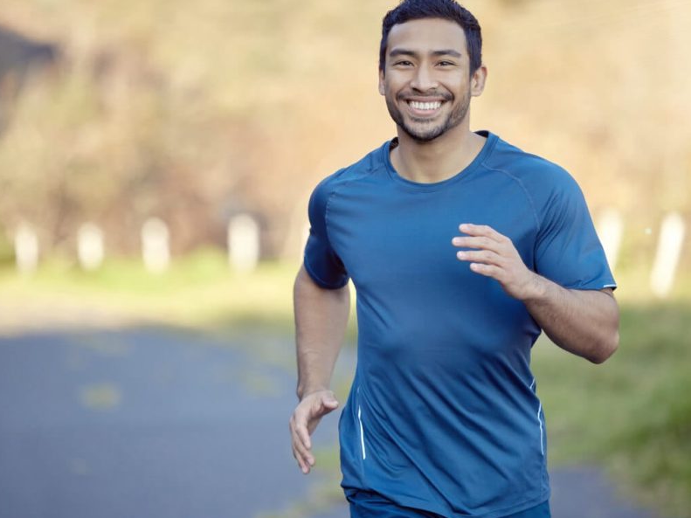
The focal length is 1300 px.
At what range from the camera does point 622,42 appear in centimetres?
2021

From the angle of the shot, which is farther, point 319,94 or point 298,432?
point 319,94

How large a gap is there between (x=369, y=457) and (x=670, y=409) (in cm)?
487

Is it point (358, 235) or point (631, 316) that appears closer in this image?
point (358, 235)

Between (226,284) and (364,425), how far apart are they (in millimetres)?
17711

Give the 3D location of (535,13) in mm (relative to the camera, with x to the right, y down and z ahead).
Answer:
(2841, -3679, 19530)

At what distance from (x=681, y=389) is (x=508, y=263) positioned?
234 inches

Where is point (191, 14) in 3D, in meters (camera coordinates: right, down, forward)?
(-3.63, -5.77, 30.76)

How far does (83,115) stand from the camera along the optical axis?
28059 millimetres

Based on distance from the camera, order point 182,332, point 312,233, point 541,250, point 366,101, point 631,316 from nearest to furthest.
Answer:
point 541,250 → point 312,233 → point 631,316 → point 182,332 → point 366,101

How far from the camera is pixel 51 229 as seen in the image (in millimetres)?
27746

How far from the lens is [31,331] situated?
1449 centimetres

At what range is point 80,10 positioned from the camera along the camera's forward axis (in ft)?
100.0

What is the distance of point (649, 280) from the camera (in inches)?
565

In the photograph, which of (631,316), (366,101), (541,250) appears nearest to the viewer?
(541,250)

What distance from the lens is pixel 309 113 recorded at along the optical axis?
28661 mm

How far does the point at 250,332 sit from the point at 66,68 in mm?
16487

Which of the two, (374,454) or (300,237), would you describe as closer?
(374,454)

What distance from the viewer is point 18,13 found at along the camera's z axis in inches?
1194

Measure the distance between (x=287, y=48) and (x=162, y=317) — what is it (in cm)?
1359

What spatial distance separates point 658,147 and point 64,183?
14.3m

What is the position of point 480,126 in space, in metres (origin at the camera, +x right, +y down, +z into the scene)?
(2.29, -2.26, 22.22)

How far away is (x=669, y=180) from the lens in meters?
16.5
